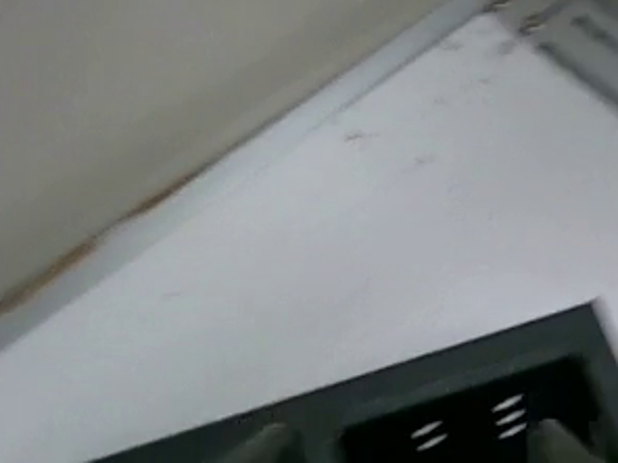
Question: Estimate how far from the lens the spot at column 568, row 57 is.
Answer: 47.7 centimeters

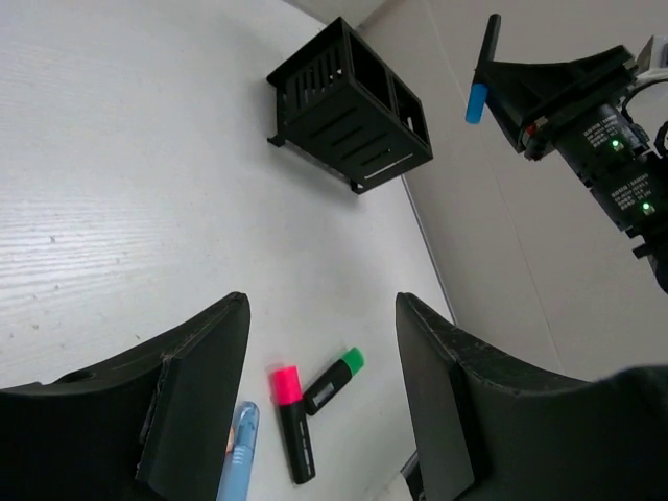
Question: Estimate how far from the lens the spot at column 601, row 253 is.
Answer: 67.4 centimeters

